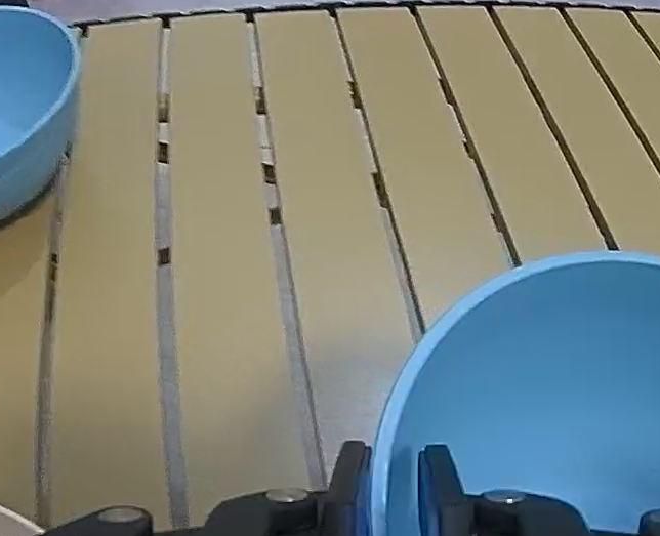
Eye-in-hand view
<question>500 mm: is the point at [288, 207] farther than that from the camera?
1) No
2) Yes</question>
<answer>1) No</answer>
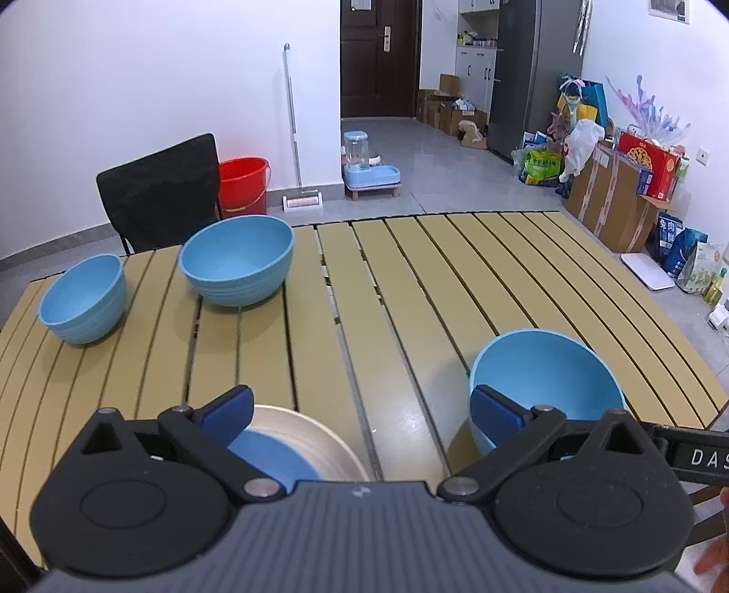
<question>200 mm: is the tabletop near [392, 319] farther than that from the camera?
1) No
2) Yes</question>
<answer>2) Yes</answer>
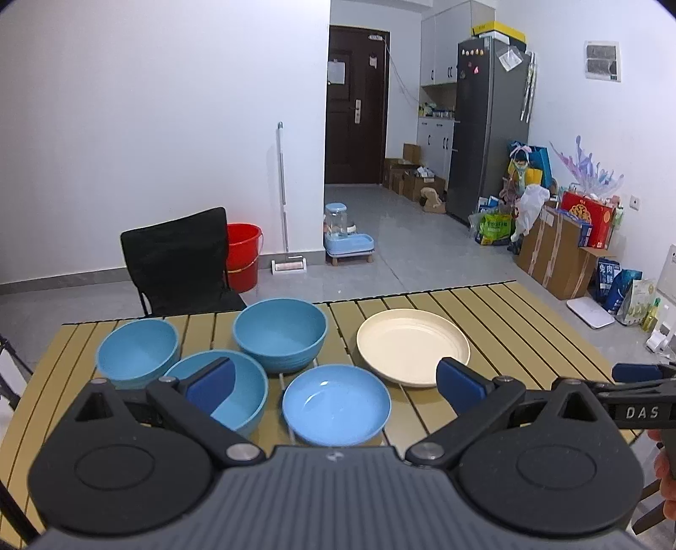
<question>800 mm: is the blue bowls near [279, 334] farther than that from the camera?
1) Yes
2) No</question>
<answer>2) No</answer>
